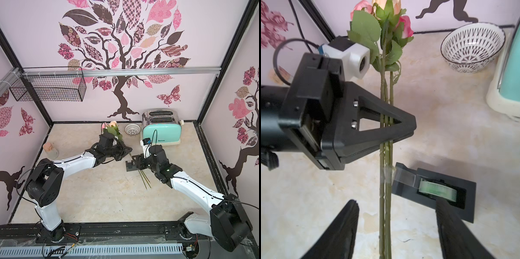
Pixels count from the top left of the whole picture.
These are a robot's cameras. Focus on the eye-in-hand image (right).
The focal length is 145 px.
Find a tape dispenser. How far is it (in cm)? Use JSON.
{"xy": [466, 194], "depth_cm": 17.8}
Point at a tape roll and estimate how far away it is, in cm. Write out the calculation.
Location: (437, 190)
Opposite edges: (419, 185), (456, 195)
Apparent size = √((456 − 419)² + (195 − 185)²) = 38 px
Real size ≈ 4.7 cm
Distance from the camera = focal length × real size ÷ apparent size = 145 × 4.7 ÷ 38 = 17.9 cm
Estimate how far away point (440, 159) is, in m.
0.27
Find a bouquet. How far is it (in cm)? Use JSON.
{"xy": [393, 53], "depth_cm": 20.8}
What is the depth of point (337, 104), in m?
0.13
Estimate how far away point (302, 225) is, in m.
0.30
